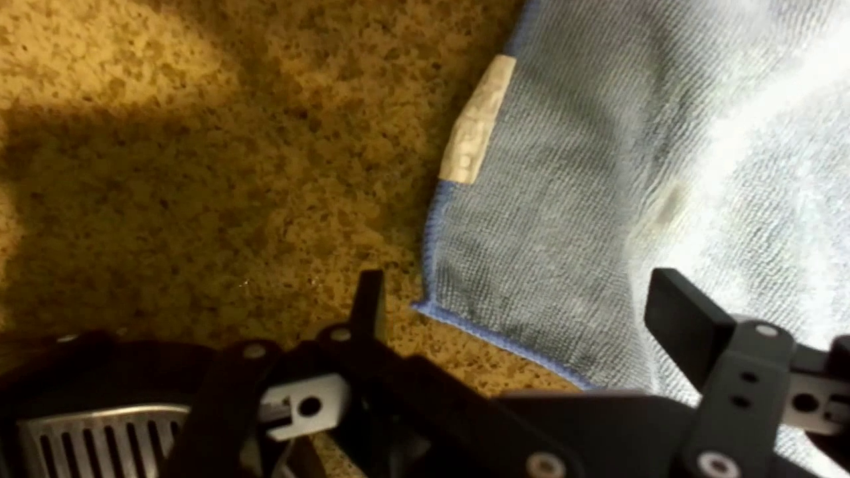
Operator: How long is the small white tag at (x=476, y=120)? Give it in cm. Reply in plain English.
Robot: I'd say 4.6 centimetres.
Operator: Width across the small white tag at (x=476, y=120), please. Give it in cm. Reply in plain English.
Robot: Maybe 1.2 centimetres.
